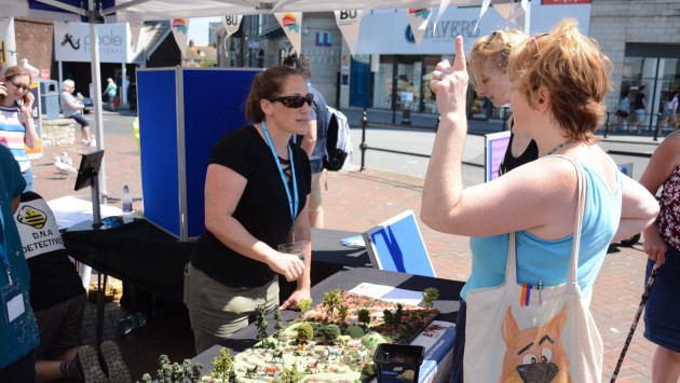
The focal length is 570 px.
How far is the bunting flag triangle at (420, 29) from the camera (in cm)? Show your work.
Edge pixels: (416, 8), (418, 46)
Real size ≈ 31.8 cm
Apparent size = sqrt((418 - 416)^2 + (46 - 8)^2) = 38 px
Depth = focal length * real size / apparent size = 570 * 31.8 / 38 = 477.0 cm
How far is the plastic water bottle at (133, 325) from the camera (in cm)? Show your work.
Edge pixels: (117, 332), (146, 316)
Real size ≈ 25.5 cm
Apparent size = sqrt((146 - 117)^2 + (332 - 316)^2) = 33 px
Depth = focal length * real size / apparent size = 570 * 25.5 / 33 = 440.5 cm
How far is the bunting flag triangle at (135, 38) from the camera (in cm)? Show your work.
Edge pixels: (132, 22), (134, 51)
Real size ≈ 31.6 cm
Apparent size = sqrt((134 - 132)^2 + (51 - 22)^2) = 29 px
Depth = focal length * real size / apparent size = 570 * 31.6 / 29 = 621.1 cm
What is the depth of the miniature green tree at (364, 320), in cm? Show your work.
Edge pixels: (363, 308), (364, 328)
Real size ≈ 7.9 cm
Apparent size = sqrt((364 - 363)^2 + (328 - 308)^2) = 20 px
Depth = focal length * real size / apparent size = 570 * 7.9 / 20 = 225.2 cm
